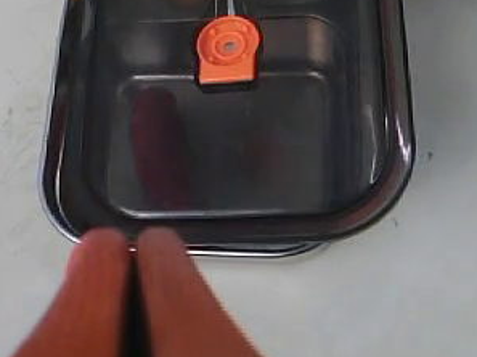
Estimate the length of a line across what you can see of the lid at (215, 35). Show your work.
True size ≈ 16.8 cm
Opposite edges: (61, 35), (402, 35)
Size in pixels = 402 - 61 = 341 px
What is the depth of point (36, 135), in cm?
46.4
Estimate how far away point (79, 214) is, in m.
0.370
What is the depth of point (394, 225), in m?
0.391
